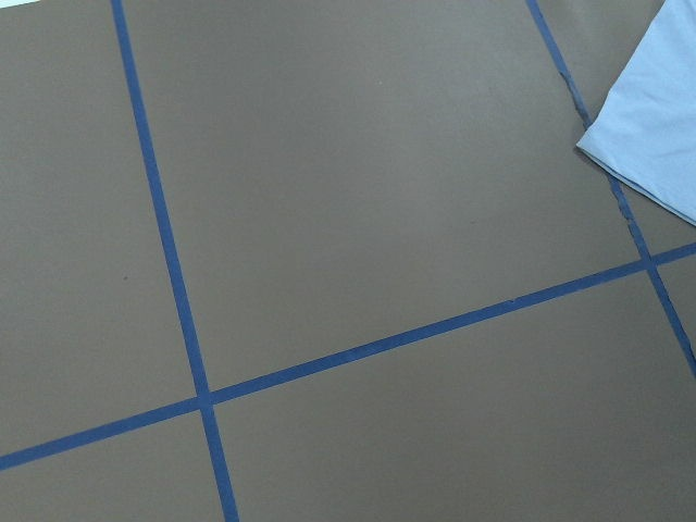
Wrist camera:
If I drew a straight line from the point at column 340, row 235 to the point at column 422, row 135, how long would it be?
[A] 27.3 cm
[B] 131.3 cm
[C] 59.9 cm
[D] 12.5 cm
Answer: D
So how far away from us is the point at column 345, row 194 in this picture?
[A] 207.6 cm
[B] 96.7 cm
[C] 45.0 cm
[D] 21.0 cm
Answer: C
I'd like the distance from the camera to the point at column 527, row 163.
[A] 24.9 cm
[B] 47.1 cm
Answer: B
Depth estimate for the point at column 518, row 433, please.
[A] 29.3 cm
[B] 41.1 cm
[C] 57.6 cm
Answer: B
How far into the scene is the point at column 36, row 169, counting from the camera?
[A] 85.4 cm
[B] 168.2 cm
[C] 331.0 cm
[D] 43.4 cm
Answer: D
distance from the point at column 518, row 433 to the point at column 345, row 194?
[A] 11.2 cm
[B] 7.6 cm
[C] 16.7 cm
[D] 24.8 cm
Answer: D
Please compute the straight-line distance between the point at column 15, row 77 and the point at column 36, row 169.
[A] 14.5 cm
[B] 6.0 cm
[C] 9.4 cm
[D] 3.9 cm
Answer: C
